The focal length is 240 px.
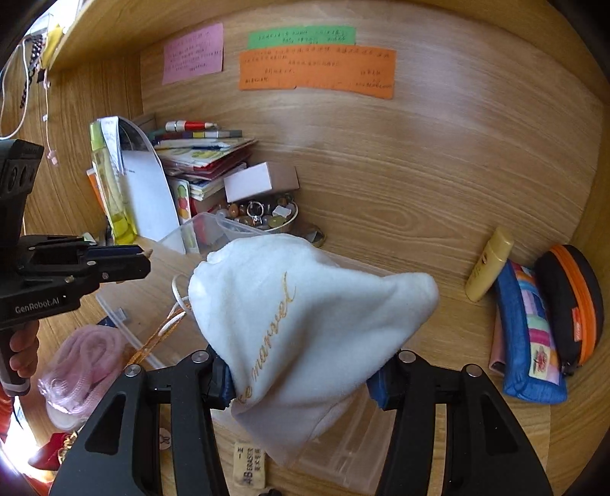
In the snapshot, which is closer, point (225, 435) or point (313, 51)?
point (225, 435)

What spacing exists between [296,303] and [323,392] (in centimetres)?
3.8

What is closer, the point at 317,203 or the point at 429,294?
the point at 429,294

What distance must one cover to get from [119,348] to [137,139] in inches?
9.35

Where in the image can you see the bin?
[355,454]

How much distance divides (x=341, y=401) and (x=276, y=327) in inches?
1.74

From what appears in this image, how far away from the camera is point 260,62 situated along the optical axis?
233mm

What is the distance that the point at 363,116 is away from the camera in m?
0.236

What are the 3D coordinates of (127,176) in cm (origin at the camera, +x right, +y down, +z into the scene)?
(-27.6, -12.2, 28.5)

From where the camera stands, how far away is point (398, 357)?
0.079 metres

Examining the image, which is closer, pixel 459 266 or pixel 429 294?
pixel 429 294

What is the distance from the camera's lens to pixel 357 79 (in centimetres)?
21.0

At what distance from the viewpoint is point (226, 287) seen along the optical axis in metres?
0.082

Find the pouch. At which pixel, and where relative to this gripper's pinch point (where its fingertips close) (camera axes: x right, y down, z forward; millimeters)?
(305, 321), offset (0, -16, -58)

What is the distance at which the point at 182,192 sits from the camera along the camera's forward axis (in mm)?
265

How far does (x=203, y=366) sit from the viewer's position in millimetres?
73

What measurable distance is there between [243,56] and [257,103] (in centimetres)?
7.9

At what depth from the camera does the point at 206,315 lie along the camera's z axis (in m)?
0.082

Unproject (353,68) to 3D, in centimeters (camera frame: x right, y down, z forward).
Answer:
(6.0, -21.1, 20.4)
